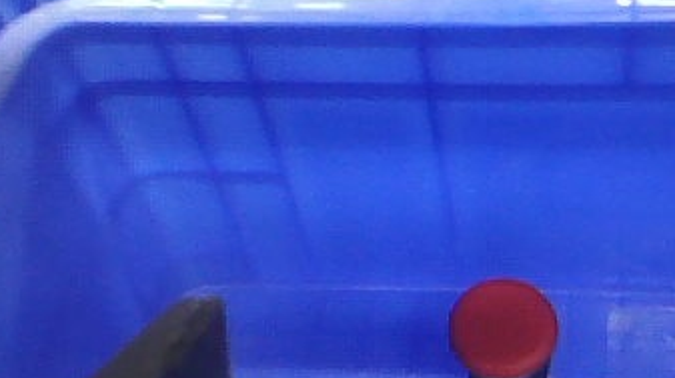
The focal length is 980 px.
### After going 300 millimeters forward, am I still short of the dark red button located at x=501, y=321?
No

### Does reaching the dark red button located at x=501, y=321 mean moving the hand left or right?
Right

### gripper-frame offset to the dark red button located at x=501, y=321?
Right: 16 millimeters, then down: 121 millimeters, then forward: 188 millimeters

